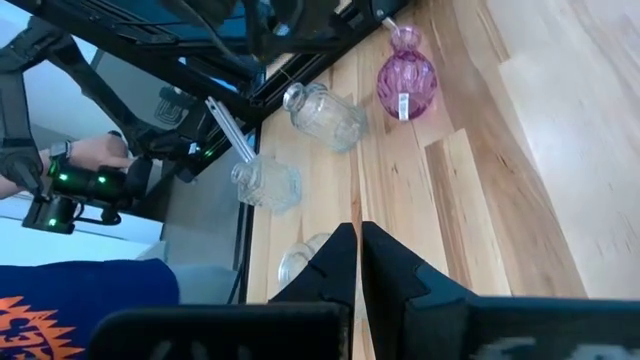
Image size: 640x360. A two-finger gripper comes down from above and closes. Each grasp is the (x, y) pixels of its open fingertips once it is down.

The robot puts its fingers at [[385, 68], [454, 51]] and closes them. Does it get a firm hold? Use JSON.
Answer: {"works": true}

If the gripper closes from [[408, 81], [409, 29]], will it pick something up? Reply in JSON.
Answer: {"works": false, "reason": "finger_hits_object"}

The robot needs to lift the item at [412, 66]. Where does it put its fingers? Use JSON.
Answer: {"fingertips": [[377, 99], [446, 61]]}

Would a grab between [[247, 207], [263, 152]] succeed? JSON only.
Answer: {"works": true}

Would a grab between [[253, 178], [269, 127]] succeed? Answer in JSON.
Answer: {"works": false, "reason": "finger_hits_object"}

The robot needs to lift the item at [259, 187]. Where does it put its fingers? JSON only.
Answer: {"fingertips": [[247, 206], [264, 152]]}

